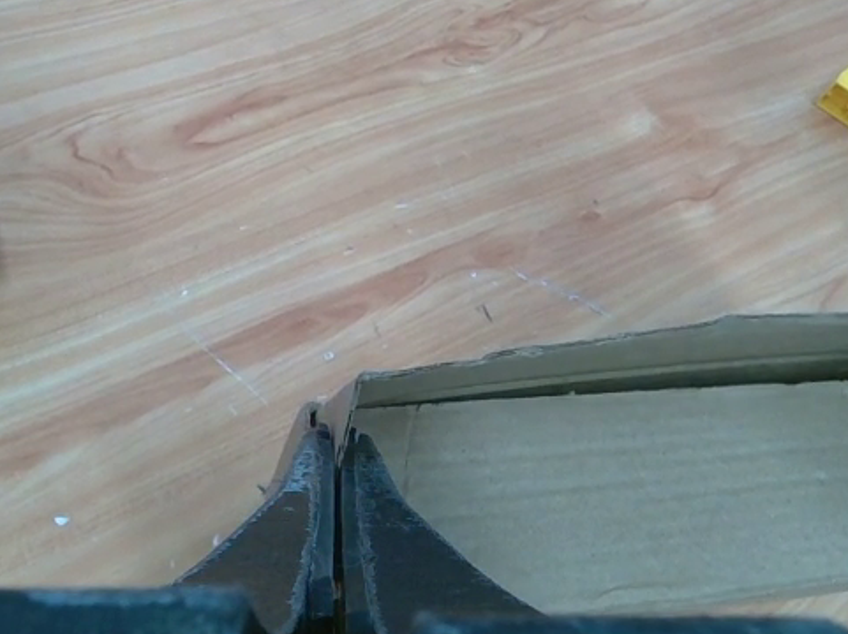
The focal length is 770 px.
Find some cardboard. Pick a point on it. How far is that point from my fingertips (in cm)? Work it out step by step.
Where the fingertips would meet: pixel (341, 450), depth ≈ 14.9 cm
Cardboard: pixel (743, 458), depth ≈ 17.7 cm
Ahead = object depth - fingertip depth = 17.7 - 14.9 = 2.8 cm
Right of the fingertips ≈ 9.4 cm
Down from the fingertips ≈ 0.5 cm
Distance = √(ahead² + right² + down²) = √(2.8² + 9.4² + 0.5²) = 9.8 cm
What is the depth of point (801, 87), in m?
0.381
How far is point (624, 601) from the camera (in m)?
0.164
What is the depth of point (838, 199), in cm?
35.1
